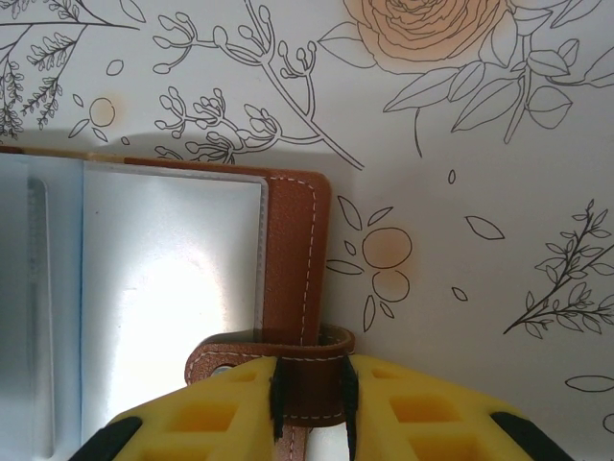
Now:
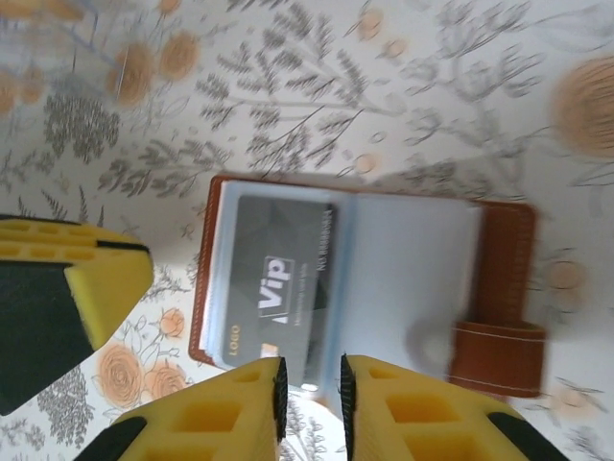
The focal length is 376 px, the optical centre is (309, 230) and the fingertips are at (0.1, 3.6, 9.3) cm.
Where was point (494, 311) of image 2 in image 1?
[285, 322]
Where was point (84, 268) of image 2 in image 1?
out of view
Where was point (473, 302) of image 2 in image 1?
[261, 314]
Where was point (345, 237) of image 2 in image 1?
[75, 231]
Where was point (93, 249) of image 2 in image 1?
out of view
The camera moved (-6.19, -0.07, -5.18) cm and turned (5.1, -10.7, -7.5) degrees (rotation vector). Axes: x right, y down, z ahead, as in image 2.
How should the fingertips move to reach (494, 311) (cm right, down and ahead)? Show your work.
Match in image 1: (285, 322)
Lens distortion: small
Without the rotation = (285, 322) rotated by (-5.1, 10.7, 7.5) degrees = (341, 359)
Disparity in x = 341 - 494 = -153 px
Pixels from centre = 341 - 309 = 32 px
Depth = (focal length * move right - pixels from centre * move ahead) / disparity = (376 * (-6.19) - 32 * (-5.18)) / (-153) = (-2327.44 - (-165.76)) / (-153) = -2161.68 / (-153) = 14.1 cm
Right of the camera = (x - centre x) * depth / focal length = (494 - 309) * 14.1 / 376 = 6.9 cm
Down from the camera = (y - centre y) * depth / focal length = (311 - 230) * 14.1 / 376 = 3.0 cm
From the fingertips = (right, down, depth) - fingertips = (6.9, 3.0, 14.1) - (0.1, 3.6, 9.3) = (6.8, -0.6, 4.8) cm
Between the fingers? no
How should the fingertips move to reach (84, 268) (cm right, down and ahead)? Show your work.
Match in image 1: out of view, so can't triangulate
Depth by eye ≈ 13.1 cm
Right of the camera = (x - centre x) * depth / focal length = (84 - 309) * 13.1 / 376 = -7.8 cm
Down from the camera = (y - centre y) * depth / focal length = (268 - 230) * 13.1 / 376 = 1.3 cm
From the fingertips = (right, down, depth) - fingertips = (-7.8, 1.3, 13.1) - (0.1, 3.6, 9.3) = (-7.9, -2.3, 3.8) cm
Between the fingers? no
